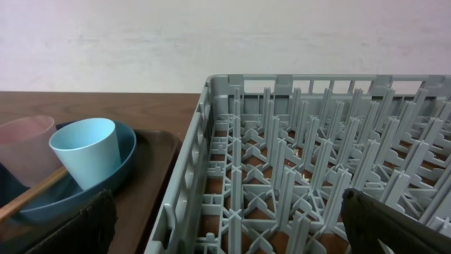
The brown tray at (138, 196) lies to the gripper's left.
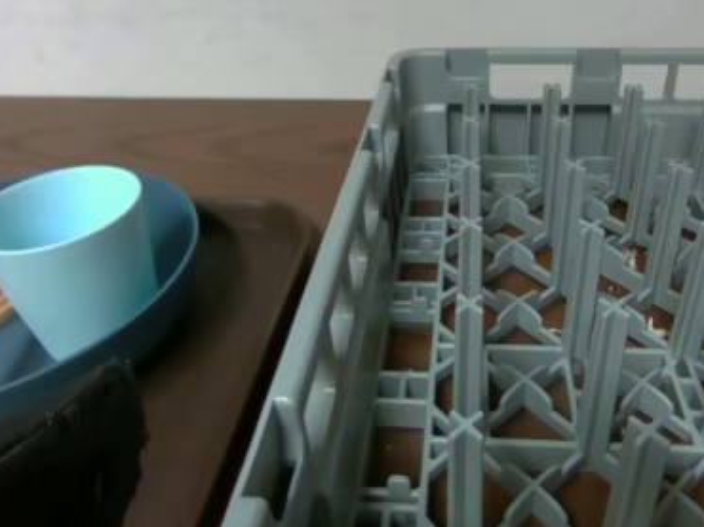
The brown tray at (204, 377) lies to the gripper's left.
